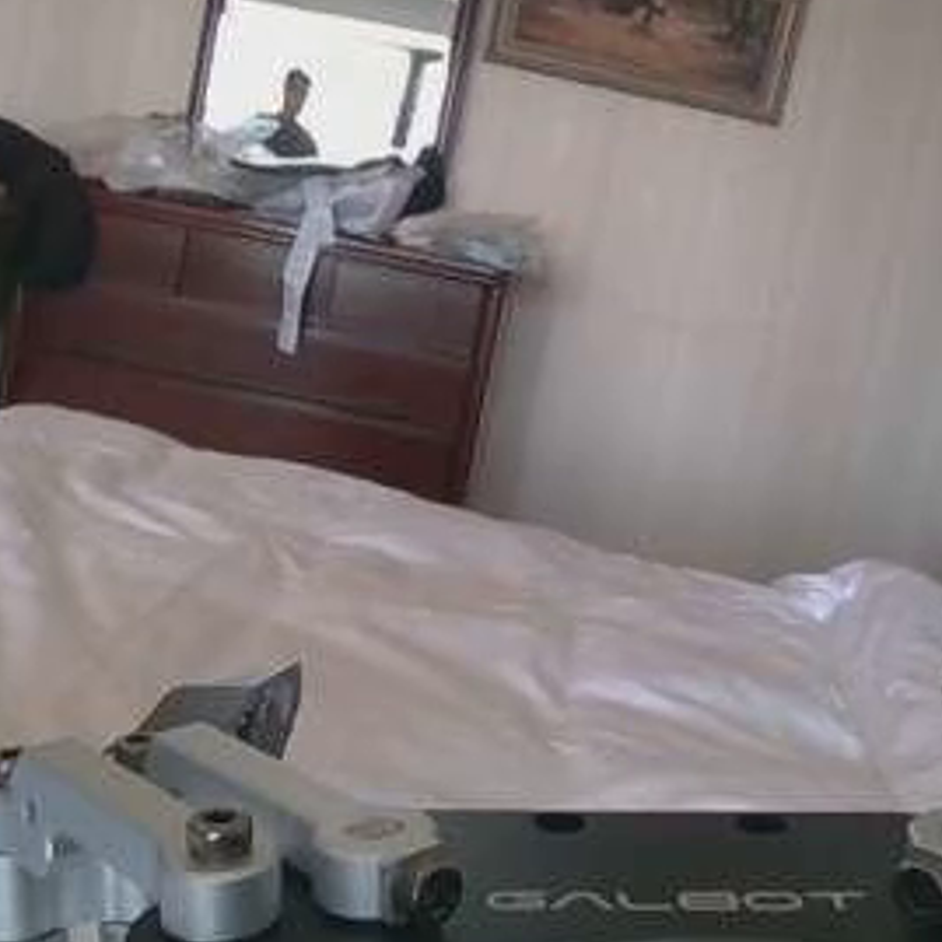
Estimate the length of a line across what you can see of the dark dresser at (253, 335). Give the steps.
True span: about 105.7 cm
Edge pixels: (57, 291), (484, 387)
Span in pixels = sqrt((484 - 57)^2 + (387 - 291)^2) = 438 px
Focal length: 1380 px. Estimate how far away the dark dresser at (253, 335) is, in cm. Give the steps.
Distance from the camera = focal length * true span / span in pixels = 1380 * 105.7 / 438 = 333.0 cm
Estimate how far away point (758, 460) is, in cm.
381.4
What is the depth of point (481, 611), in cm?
139.4
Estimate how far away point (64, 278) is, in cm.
325.0
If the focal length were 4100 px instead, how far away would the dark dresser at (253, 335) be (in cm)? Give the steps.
Distance from the camera = focal length * true span / span in pixels = 4100 * 105.7 / 438 = 989.4 cm
